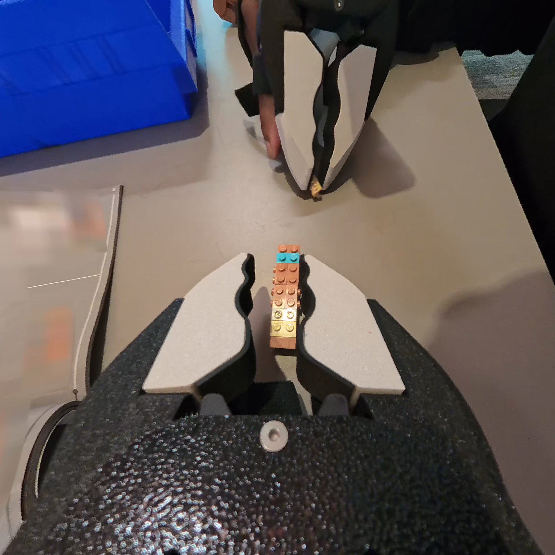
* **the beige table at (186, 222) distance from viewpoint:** 20.1 centimetres
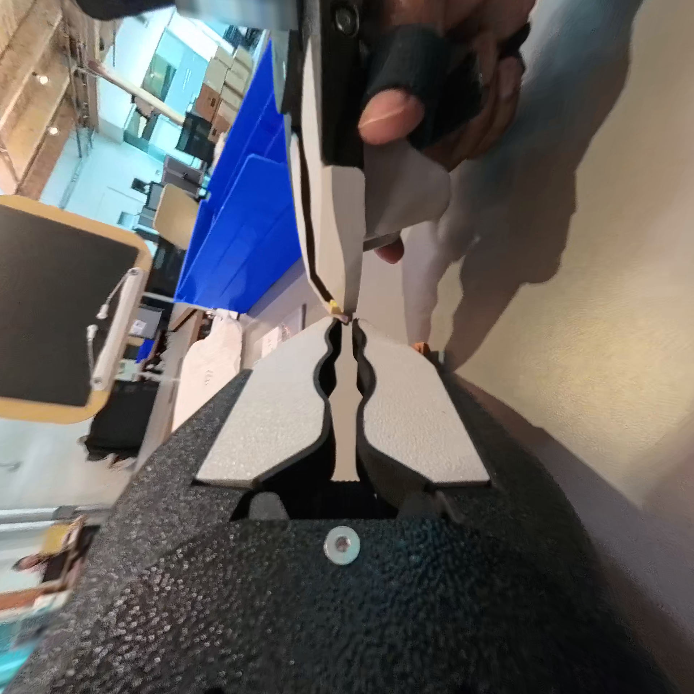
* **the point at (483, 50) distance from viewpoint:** 12.1 centimetres
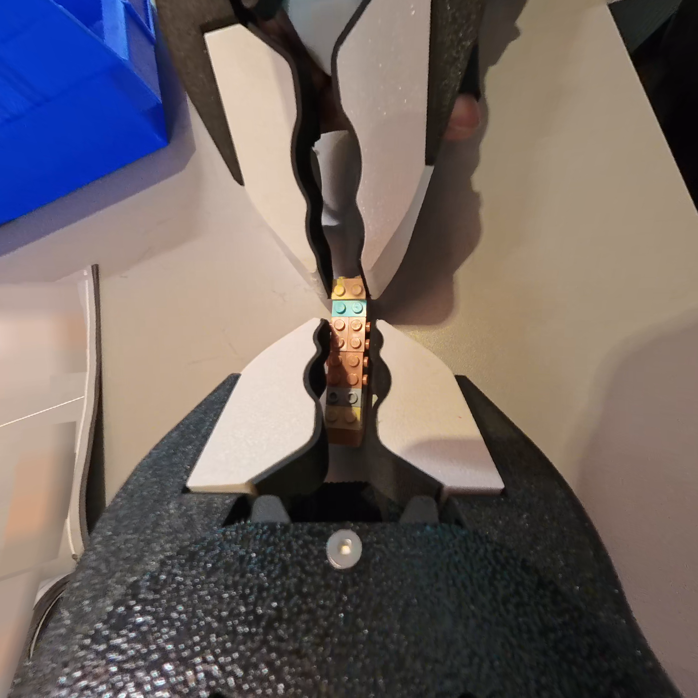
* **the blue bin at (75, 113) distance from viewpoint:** 18.1 centimetres
